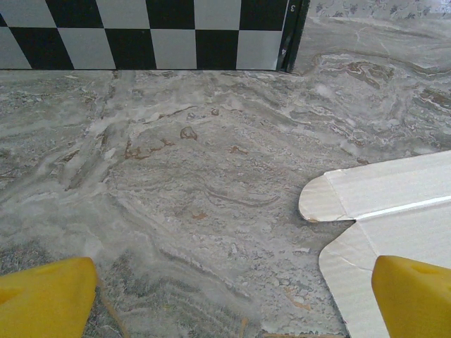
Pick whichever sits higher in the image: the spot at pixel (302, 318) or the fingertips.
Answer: In the image, the fingertips appear higher than the spot at pixel (302, 318).
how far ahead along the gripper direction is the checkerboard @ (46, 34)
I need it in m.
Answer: 0.198 m along the approach axis.
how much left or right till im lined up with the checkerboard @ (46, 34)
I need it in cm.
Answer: 16.5 cm left or so.
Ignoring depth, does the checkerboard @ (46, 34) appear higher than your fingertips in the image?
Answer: Yes.
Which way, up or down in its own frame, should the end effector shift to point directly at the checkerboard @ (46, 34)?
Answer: The gripper should go up.
